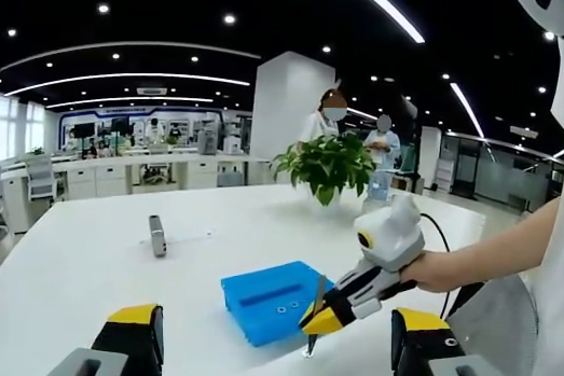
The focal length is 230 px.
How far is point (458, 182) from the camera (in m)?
4.626
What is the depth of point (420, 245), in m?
0.225
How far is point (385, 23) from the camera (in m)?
1.855
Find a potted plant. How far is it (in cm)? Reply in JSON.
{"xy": [328, 163], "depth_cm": 75.2}
